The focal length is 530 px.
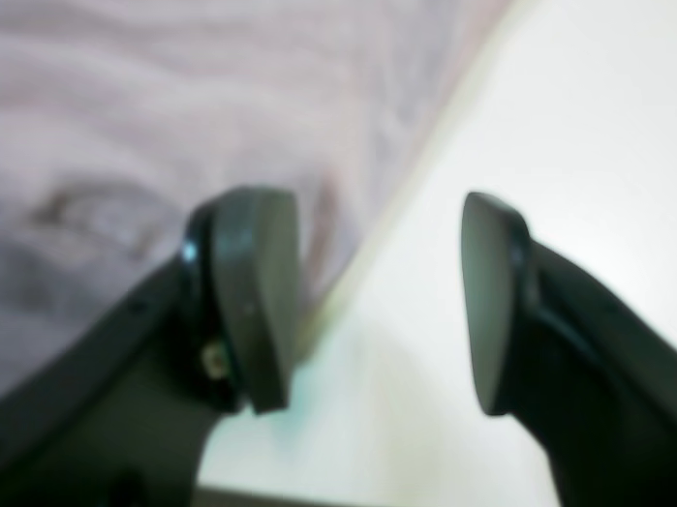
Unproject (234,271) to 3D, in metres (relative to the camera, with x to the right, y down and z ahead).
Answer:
(-0.016, 0.003, 0.084)

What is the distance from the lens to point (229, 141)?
0.544ft

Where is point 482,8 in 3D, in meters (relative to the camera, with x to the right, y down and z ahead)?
(0.046, -0.078, 0.168)

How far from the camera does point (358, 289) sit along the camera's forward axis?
0.558 ft

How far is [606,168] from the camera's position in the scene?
6.79 inches

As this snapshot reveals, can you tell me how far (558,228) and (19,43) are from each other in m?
0.174

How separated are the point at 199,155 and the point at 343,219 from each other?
0.156 ft

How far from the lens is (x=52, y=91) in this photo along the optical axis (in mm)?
163

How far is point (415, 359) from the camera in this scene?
6.78 inches

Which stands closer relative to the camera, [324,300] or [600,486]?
[600,486]

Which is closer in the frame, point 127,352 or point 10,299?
point 127,352

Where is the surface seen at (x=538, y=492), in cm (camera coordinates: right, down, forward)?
(6.9, 8.3, 17.6)

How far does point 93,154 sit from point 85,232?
0.077 ft

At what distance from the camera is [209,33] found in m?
0.165

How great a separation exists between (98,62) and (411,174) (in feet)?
0.326

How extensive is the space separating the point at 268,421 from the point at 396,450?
43 mm

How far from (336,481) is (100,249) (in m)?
0.104

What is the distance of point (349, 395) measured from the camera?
0.562 feet

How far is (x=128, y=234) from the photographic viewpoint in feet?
0.537

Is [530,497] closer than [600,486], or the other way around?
[600,486]

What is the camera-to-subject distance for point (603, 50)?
17.0 cm
